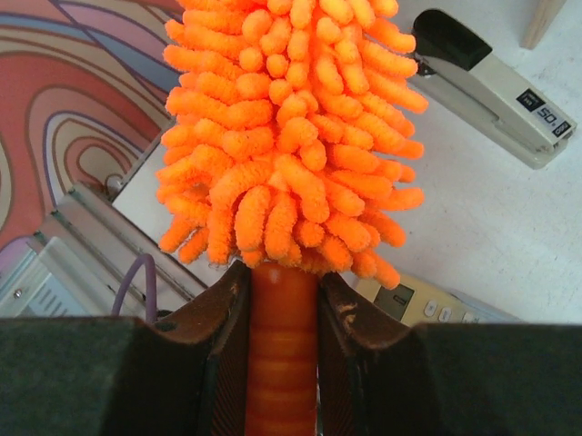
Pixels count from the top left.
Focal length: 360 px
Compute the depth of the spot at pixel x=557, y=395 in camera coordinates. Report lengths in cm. I'd estimate 3 cm.
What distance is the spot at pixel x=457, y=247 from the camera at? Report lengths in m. Around 0.28 m.
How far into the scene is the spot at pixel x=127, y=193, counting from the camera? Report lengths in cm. The depth is 39 cm.
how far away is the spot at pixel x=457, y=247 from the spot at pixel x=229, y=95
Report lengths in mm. approx 230 mm
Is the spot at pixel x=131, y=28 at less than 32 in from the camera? Yep
